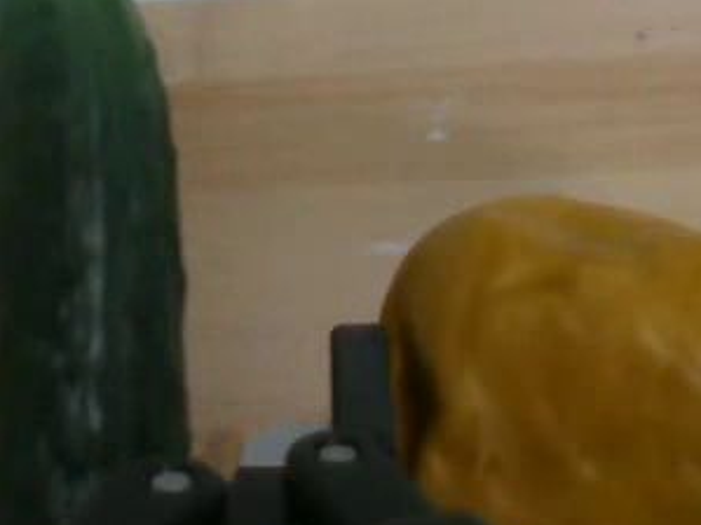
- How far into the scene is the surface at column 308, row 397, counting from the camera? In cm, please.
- 26.6 cm.
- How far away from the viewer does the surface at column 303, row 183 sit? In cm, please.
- The depth is 27.6 cm.
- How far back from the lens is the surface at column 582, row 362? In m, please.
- The surface at column 582, row 362 sits about 0.160 m away.
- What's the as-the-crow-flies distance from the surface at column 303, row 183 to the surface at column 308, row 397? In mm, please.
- Best guess: 42 mm.
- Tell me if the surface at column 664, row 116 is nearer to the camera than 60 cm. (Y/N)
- Y.
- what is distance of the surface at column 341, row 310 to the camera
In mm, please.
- Around 269 mm.
